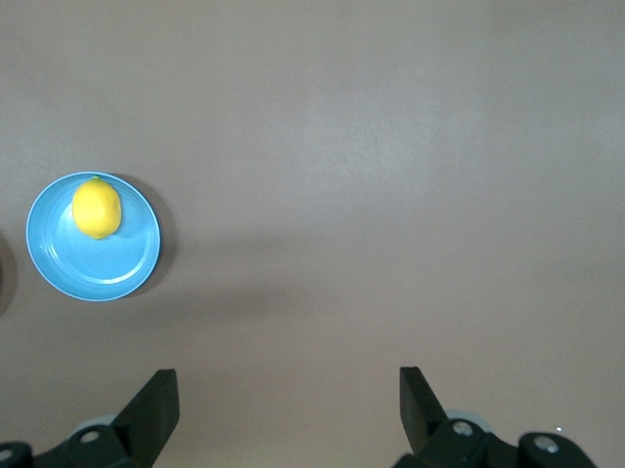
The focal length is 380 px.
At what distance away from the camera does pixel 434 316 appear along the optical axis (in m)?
0.622

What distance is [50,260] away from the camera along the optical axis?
57.7 cm

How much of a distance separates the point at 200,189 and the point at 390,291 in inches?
13.48

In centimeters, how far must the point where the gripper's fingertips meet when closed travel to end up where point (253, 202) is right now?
45.2

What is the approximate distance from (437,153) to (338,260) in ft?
0.753

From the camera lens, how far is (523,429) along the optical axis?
2.137ft

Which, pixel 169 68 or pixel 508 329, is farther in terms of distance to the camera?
pixel 508 329

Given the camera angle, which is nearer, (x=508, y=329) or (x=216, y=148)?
(x=216, y=148)

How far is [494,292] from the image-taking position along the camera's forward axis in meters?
0.620

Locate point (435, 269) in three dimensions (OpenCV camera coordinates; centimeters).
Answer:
(19.5, 5.5, 61.3)

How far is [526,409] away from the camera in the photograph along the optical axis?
647 millimetres

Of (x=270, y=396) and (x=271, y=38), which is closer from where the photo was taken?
(x=271, y=38)

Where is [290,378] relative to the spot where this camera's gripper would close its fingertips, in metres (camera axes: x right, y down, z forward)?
(-0.030, 0.179, 0.465)

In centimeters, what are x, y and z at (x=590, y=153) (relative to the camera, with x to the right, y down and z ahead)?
(44.0, -13.1, 59.7)

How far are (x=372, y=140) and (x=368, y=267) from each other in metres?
0.200

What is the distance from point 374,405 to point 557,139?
525mm

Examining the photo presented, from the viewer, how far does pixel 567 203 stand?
1.988 ft

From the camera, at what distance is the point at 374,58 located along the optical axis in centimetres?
57.2

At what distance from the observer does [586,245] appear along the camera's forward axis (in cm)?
61.5

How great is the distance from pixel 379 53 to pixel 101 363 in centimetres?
66.6

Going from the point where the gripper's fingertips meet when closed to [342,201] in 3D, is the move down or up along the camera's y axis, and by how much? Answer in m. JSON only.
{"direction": "up", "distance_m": 0.114}

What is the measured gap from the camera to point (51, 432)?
629 mm

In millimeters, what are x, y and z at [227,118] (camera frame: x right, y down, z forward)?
(-135, -180, 577)

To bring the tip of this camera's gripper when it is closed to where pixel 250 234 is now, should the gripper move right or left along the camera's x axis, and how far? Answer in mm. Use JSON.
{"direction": "left", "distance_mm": 91}

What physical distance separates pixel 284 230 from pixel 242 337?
19.0 centimetres
